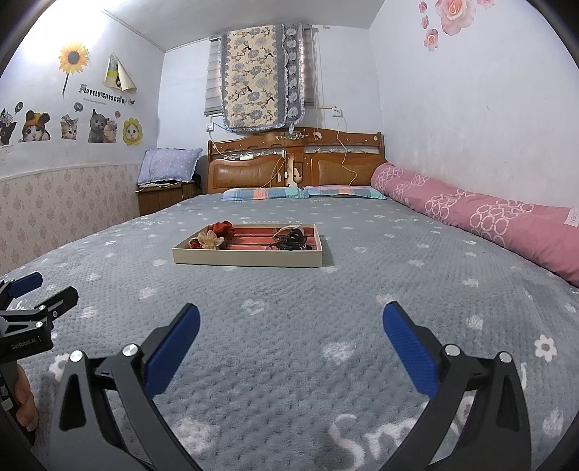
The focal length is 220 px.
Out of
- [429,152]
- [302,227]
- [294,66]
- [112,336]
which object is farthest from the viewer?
[294,66]

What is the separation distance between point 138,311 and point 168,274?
139 mm

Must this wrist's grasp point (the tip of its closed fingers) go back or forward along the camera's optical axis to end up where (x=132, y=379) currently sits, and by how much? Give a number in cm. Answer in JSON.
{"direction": "back", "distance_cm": 8.3}

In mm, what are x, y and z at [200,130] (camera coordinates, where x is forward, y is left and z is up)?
(2103, 984, 1168)

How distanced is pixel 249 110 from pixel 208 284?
82.22 inches

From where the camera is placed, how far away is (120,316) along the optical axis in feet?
0.819

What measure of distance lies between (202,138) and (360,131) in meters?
1.680

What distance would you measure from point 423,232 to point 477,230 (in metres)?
0.229

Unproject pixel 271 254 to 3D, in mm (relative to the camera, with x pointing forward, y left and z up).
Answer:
(439, 37, -33)

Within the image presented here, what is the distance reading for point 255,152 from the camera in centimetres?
210.6

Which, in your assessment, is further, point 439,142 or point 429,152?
point 429,152

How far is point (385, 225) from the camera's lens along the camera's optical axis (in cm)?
75.8

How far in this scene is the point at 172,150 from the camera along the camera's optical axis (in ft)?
6.430

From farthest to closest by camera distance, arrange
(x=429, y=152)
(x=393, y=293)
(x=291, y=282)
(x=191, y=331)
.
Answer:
(x=429, y=152), (x=291, y=282), (x=393, y=293), (x=191, y=331)

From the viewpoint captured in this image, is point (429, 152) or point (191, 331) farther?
point (429, 152)

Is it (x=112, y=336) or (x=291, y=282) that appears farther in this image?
(x=291, y=282)

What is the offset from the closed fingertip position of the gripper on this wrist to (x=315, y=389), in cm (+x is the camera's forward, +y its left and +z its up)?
(3.6, -2.1, -9.9)

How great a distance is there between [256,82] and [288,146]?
80.4 cm

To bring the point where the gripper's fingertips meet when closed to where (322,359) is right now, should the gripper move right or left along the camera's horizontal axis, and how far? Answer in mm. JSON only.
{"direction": "right", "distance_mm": 32}

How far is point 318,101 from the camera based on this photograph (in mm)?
1965

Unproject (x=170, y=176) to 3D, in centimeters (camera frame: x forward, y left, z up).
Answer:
(184.5, 114.2, 57.6)

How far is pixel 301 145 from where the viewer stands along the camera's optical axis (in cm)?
207.2

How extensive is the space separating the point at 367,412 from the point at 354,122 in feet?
7.764

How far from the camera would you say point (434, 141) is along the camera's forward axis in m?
1.140

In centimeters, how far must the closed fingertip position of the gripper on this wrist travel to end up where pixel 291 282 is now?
25.7

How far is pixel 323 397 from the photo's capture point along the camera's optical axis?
154 millimetres

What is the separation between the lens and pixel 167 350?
7.0 centimetres
